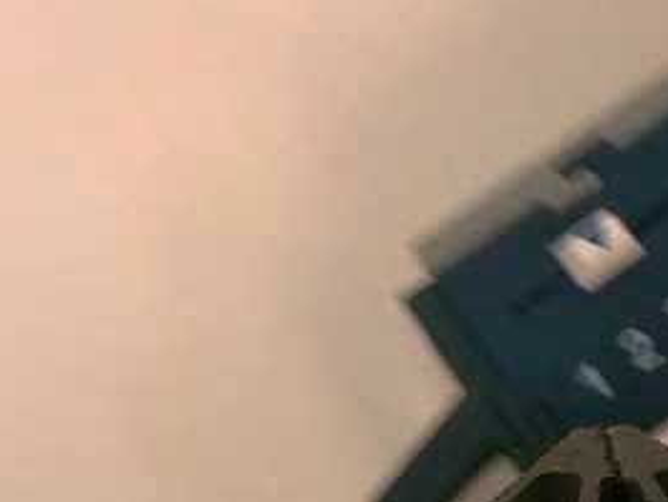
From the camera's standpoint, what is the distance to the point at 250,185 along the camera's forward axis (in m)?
0.41

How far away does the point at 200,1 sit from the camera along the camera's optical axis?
433 mm

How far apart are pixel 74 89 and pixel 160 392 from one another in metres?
0.12

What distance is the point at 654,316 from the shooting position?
0.923 feet

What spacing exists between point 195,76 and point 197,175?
39mm

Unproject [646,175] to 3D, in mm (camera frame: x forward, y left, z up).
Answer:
(292, -86, 21)

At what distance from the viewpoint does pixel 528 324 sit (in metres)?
0.29

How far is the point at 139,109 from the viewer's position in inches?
16.77

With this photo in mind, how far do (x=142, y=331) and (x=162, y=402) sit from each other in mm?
27

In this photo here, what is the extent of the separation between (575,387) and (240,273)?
155mm

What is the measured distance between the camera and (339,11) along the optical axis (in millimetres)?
420

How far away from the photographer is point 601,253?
0.939 feet

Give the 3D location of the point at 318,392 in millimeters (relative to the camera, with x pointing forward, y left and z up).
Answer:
(384, 3, -49)

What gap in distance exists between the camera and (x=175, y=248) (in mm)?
409

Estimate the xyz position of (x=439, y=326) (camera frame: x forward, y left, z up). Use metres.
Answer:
(0.294, -0.029, -0.020)

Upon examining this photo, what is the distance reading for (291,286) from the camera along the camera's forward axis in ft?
1.30

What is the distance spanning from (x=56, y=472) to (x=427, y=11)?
0.21 metres
